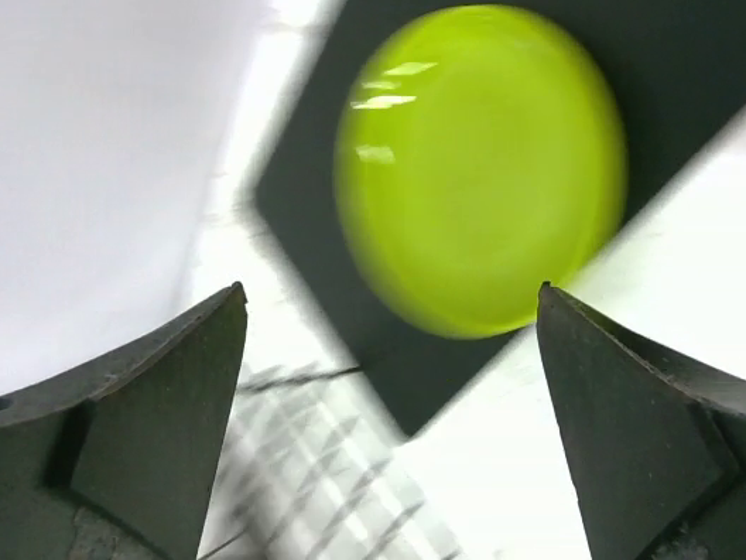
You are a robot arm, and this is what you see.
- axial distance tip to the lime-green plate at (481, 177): 10.7 cm
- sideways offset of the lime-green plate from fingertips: right 4.2 cm
